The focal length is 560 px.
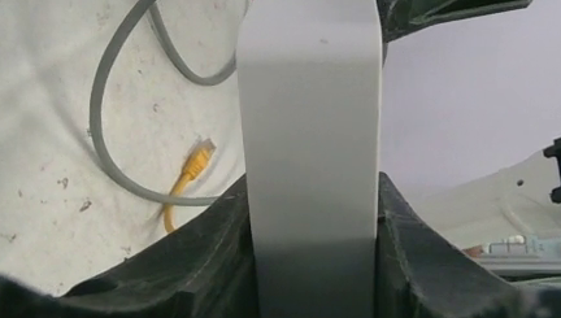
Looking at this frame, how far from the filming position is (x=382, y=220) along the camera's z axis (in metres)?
0.104

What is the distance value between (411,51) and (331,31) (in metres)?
0.765

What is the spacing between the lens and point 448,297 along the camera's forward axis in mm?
67

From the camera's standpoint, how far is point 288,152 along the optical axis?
0.093m

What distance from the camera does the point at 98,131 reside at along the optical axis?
0.366 m

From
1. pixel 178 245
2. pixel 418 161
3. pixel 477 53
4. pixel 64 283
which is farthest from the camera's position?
pixel 418 161

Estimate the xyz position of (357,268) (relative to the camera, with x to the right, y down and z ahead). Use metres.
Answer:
(0.014, 0.020, 0.104)

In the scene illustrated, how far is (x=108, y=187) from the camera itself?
14.81 inches

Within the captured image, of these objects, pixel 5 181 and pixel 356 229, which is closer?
pixel 356 229

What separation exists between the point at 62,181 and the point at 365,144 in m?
0.282

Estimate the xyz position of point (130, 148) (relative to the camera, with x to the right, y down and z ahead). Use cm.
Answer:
(-10.2, -0.8, 39.9)

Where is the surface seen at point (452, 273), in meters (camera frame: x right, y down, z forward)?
(0.024, 0.016, 0.079)

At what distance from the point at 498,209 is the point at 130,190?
0.319 metres

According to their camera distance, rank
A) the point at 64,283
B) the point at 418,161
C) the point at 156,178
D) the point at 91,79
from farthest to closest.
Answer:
the point at 418,161
the point at 156,178
the point at 91,79
the point at 64,283

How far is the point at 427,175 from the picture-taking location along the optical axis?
920 mm

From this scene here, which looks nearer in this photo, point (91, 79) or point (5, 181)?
point (5, 181)

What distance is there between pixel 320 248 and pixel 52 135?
26.6 cm

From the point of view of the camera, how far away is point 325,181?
0.311 feet

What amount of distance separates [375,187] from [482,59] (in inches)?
30.17

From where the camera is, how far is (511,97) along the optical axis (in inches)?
31.99

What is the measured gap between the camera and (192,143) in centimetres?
48.5

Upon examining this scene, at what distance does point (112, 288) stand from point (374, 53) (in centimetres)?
4.8

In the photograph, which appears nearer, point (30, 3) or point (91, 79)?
point (30, 3)
